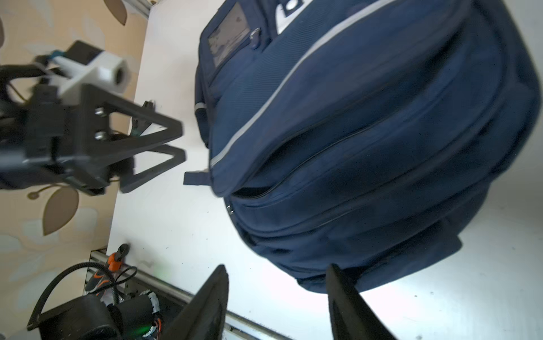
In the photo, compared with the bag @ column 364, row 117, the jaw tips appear lower.
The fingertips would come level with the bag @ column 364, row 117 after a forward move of 6.9 centimetres.
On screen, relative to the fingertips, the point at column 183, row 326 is lower.
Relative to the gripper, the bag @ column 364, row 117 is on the right.
